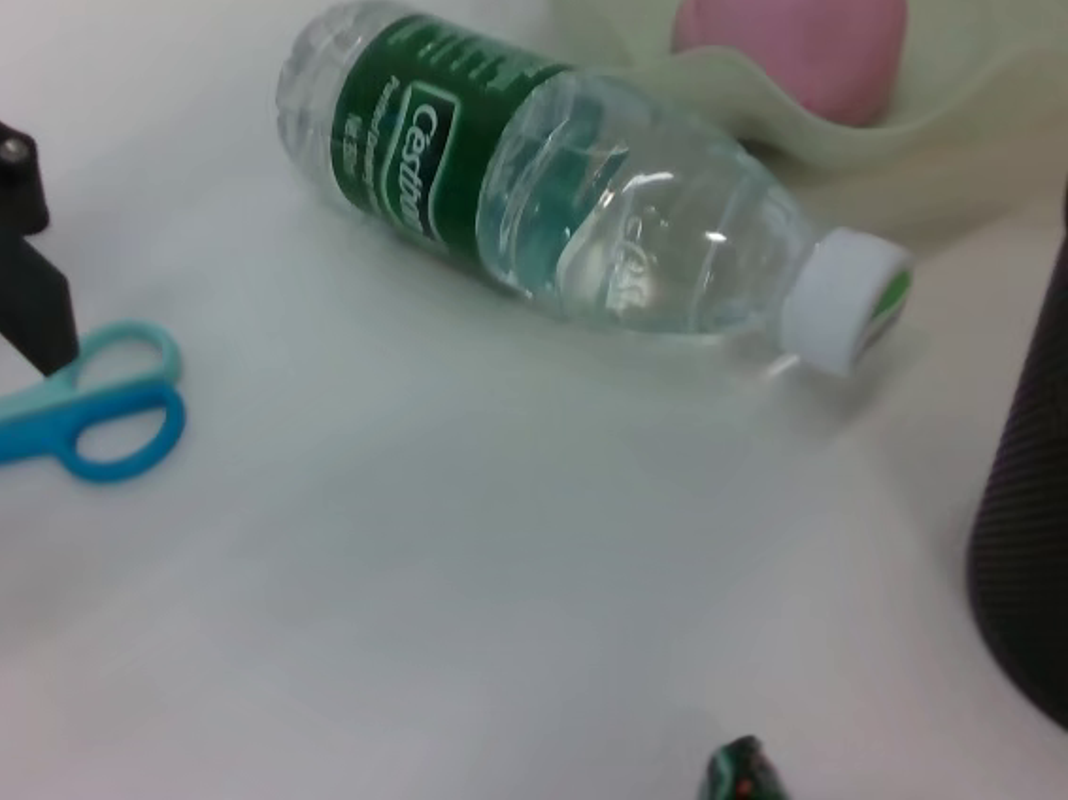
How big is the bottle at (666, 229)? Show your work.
Real size: about 17.8 cm
Edges: (281, 72), (893, 321)
Size in pixels = sqrt((893 - 281)^2 + (321 - 72)^2) = 661 px
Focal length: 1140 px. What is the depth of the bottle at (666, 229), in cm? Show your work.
Depth = focal length * real size / size in pixels = 1140 * 17.8 / 661 = 30.7 cm
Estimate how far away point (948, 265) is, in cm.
30.7
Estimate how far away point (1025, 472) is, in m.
0.207
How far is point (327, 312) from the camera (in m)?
0.329
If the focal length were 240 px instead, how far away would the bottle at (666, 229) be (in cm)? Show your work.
Depth = focal length * real size / size in pixels = 240 * 17.8 / 661 = 6.5 cm
